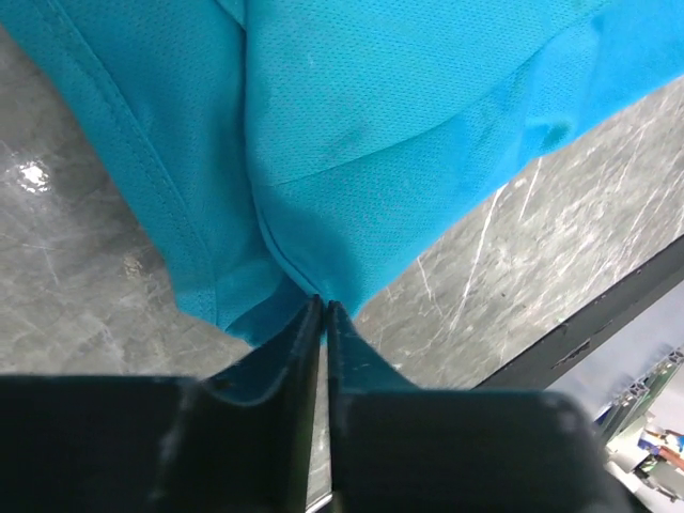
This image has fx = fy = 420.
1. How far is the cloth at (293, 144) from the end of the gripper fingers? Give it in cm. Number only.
5.8
